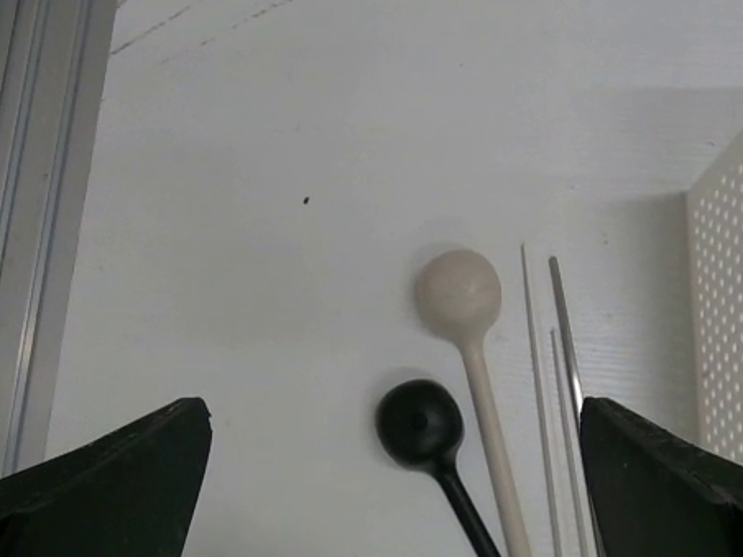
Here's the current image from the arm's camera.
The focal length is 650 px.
Looking at the image, does the matte beige spoon at [459, 285] sit to the right of the end effector? -> Yes.
Tell me how far the end effector's fingertips are from the black spoon at [418, 414]. Give it in inches. A rough figure will do. Digits only. -> 7
How far is it, along the gripper's heading, from the fingertips to the matte beige spoon at [459, 285], in inches? A rough figure will do. Digits only. -> 6
